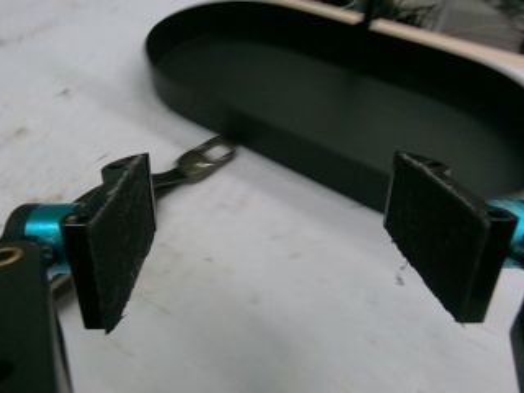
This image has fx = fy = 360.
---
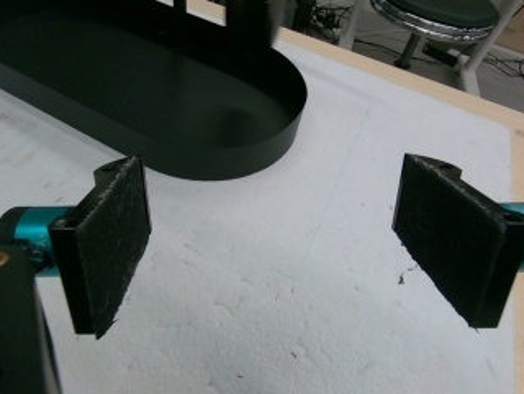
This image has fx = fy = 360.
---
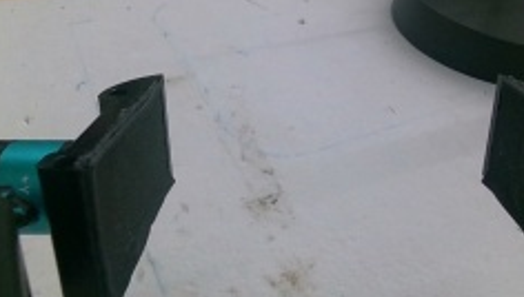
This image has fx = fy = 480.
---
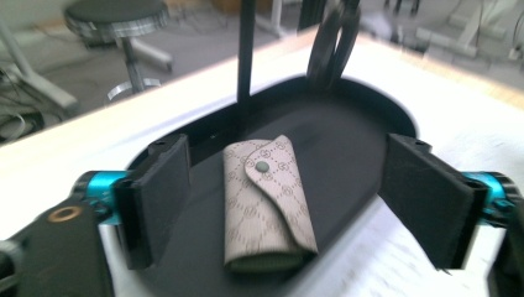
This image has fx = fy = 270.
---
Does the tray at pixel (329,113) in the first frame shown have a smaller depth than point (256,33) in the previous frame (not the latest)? Yes
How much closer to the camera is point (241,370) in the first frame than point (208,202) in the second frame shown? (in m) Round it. 0.08
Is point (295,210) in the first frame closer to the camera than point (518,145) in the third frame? No
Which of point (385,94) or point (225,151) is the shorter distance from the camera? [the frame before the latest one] point (225,151)
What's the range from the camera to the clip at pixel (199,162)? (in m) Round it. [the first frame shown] 0.22
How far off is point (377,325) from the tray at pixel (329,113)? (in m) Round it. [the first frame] 0.16
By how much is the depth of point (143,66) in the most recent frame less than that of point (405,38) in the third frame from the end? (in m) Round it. 0.36
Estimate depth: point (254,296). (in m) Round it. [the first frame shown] 0.17
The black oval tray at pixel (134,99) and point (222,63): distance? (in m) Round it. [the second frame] 0.09
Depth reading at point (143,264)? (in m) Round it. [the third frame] 0.19
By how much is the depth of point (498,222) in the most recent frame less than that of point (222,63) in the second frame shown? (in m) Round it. 0.26
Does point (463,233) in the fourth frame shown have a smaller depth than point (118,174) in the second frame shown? Yes
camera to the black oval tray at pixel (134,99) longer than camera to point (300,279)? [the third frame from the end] Yes
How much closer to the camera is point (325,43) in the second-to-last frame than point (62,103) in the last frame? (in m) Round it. 0.93
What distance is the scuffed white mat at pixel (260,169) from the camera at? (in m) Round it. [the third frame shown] 0.23
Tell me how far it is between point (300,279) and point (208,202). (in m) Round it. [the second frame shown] 0.08
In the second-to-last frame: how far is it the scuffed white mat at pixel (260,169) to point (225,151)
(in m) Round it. 0.02
